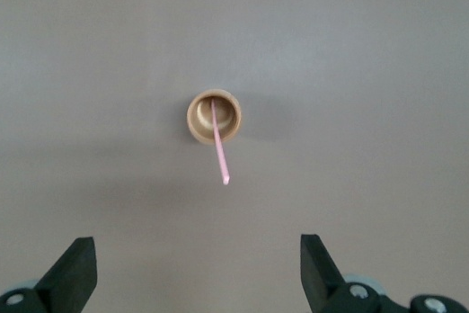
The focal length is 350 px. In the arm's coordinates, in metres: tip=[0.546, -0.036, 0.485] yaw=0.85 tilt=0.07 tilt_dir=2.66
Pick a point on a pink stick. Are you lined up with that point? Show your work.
Pink stick: pixel (219, 143)
Going straight down, the gripper lands at: (216, 141)
Offset right in the picture ≈ 0.005 m
Offset up in the picture ≈ -0.003 m
Picture right, in the arm's axes = (cos(yaw), sin(yaw)) = (cos(0.85), sin(0.85)) = (0.660, 0.751)
Picture up, in the arm's axes = (-sin(yaw), cos(yaw)) = (-0.751, 0.660)
Move = offset right * picture right + offset up * picture up = 0.005 * (0.660, 0.751) + (-0.003) * (-0.751, 0.660) = (0.006, 0.002) m
New position = tip + move = (0.546, -0.036) + (0.006, 0.002) = (0.552, -0.034) m
Distance to move = sqrt(0.006^2 + 0.002^2) = 0.006 m
Lined up (within 0.02 m)? 0.006 < 0.02, so yes
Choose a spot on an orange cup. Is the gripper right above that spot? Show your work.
Orange cup: pixel (215, 116)
Going straight down, the gripper lands at: (216, 141)
Offset right in the picture ≈ -0.002 m
Offset up in the picture ≈ 0.036 m
Picture right, in the arm's axes = (cos(yaw), sin(yaw)) = (cos(0.85), sin(0.85)) = (0.660, 0.751)
Picture up, in the arm's axes = (-sin(yaw), cos(yaw)) = (-0.751, 0.660)
Move = offset right * picture right + offset up * picture up = -0.002 * (0.660, 0.751) + 0.036 * (-0.751, 0.660) = (-0.028, 0.022) m
New position = tip + move = (0.546, -0.036) + (-0.028, 0.022) = (0.518, -0.014) m
Distance to move = sqrt((-0.028)^2 + 0.022^2) = 0.036 m
Lined up (within 0.02 m)? 0.036 >= 0.02, so no
